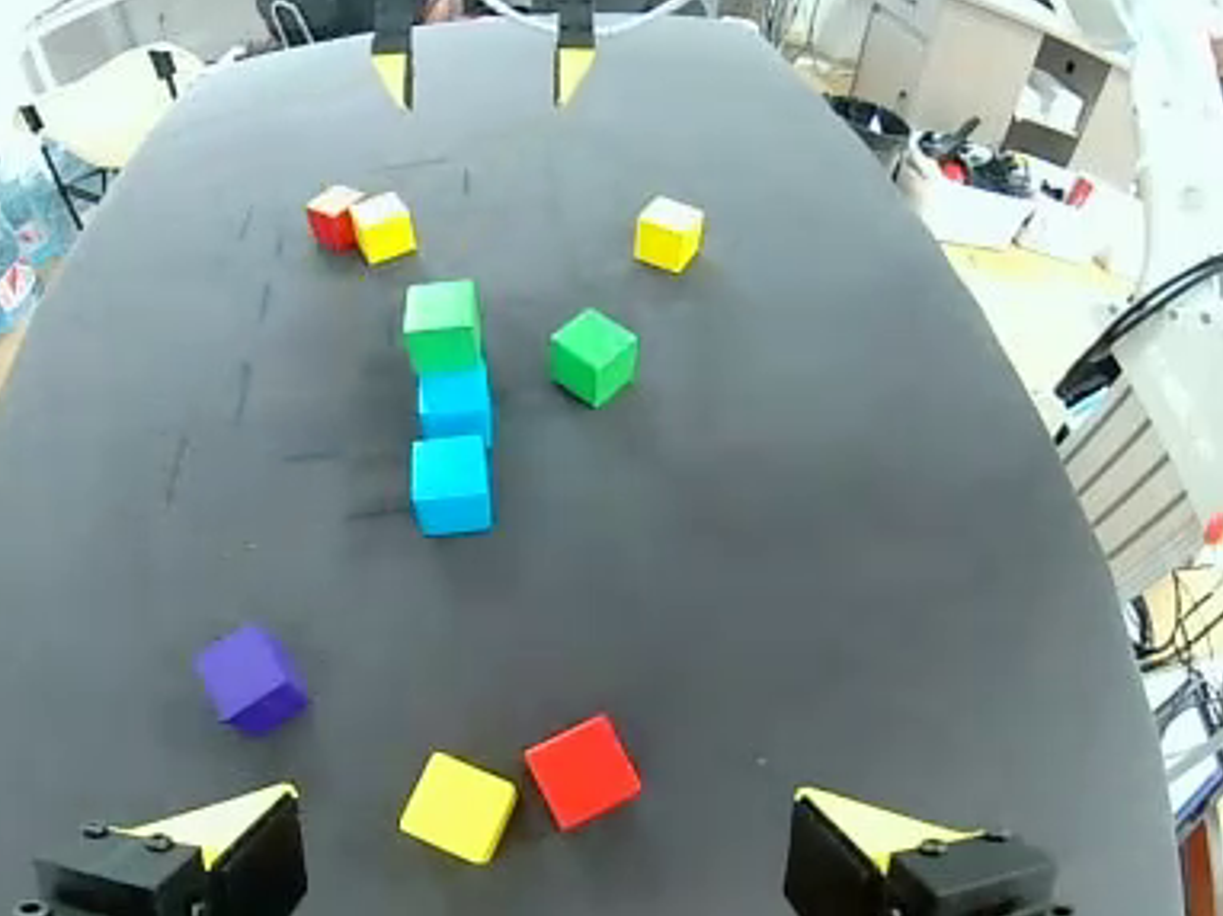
If the arm must stay on the far side of the blue cube at pixel (453, 466) from the purple cube at pixel (244, 667), which side of the blue cube at pixel (453, 466) should it be on, left or right? Answer: right
Where would the purple cube at pixel (244, 667) land, top or bottom, once the image is given a quarter-turn clockwise? Answer: top
